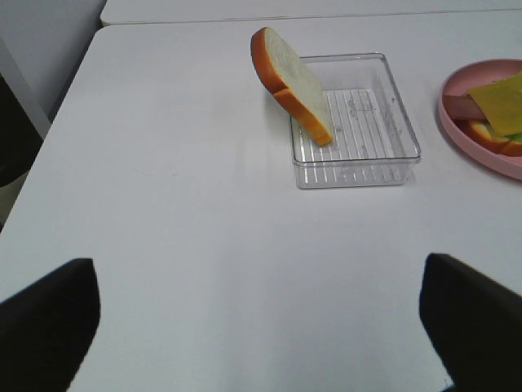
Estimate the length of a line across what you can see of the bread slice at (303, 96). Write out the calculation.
Actual span ≈ 14.4 cm
Endpoints: (252, 37), (331, 129)
Span in the image = √((331 − 252)² + (129 − 37)²) = 121 px
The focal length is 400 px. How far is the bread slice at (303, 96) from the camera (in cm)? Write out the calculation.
Depth = focal length × actual span / span in the image = 400 × 14.4 / 121 = 47.6 cm
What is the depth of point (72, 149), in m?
0.508
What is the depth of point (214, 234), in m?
0.419
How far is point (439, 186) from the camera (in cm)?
45.1
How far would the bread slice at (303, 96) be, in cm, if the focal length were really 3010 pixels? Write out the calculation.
Depth = focal length × actual span / span in the image = 3010 × 14.4 / 121 = 358.2 cm
